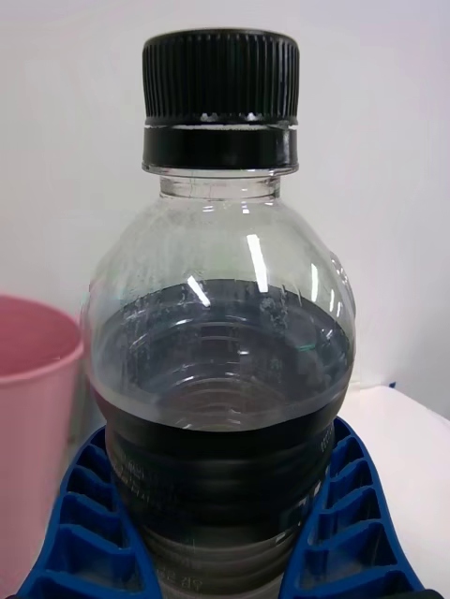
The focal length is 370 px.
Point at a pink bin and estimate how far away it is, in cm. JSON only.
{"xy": [34, 413], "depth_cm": 24.6}
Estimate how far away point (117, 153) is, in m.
0.392
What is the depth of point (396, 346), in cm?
88.4
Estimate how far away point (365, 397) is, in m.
0.845
